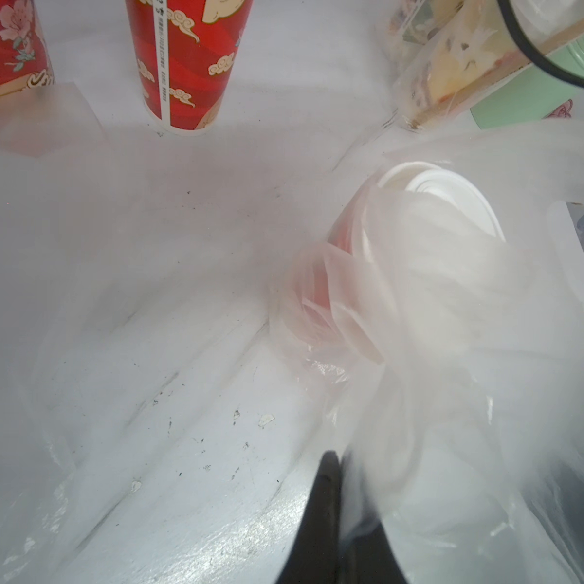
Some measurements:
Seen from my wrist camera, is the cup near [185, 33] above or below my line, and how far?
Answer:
Up by 125mm
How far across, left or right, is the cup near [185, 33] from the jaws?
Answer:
Left by 92mm
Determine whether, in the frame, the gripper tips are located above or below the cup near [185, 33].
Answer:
Below
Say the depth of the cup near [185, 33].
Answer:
194mm
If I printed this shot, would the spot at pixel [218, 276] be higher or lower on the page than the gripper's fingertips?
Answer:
Higher
